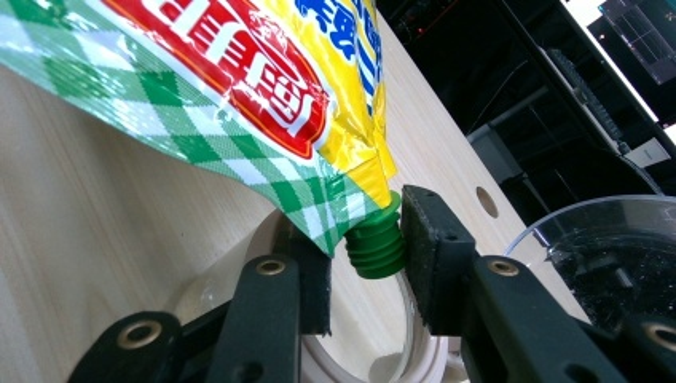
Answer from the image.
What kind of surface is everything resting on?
It looks like a light wood-grain tabletop.
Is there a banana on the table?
No, there isn't.
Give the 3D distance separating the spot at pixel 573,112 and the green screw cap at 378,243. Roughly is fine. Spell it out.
one thousand two hundred sixty millimetres
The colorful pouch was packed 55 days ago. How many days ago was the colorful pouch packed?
The colorful pouch was packed 55 days ago.
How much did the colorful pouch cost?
Can't tell from the photo.
